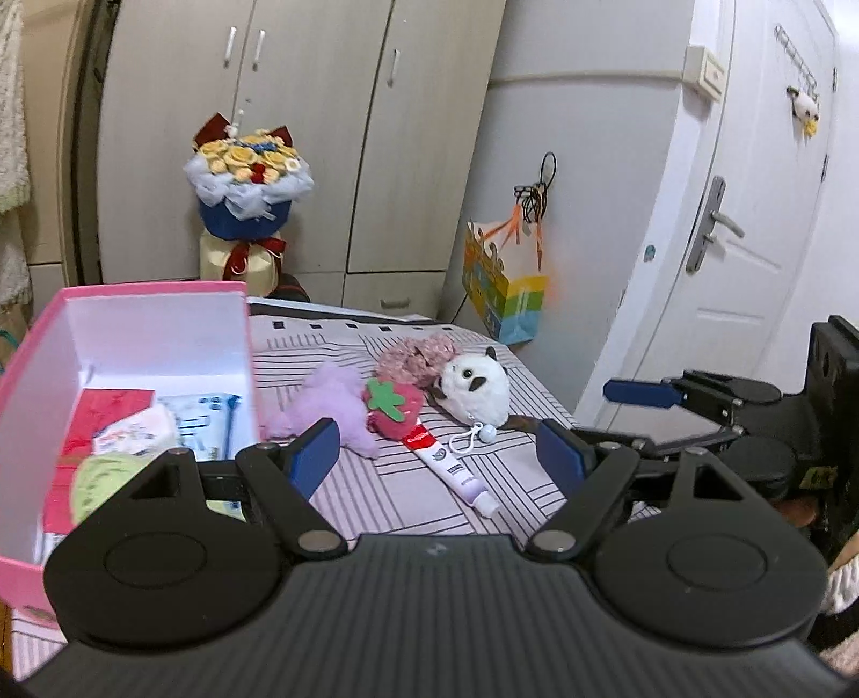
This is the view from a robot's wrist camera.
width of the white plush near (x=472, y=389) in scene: 7.4 centimeters.
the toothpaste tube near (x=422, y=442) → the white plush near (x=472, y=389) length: 7.3 centimeters.
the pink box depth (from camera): 33.9 centimeters.
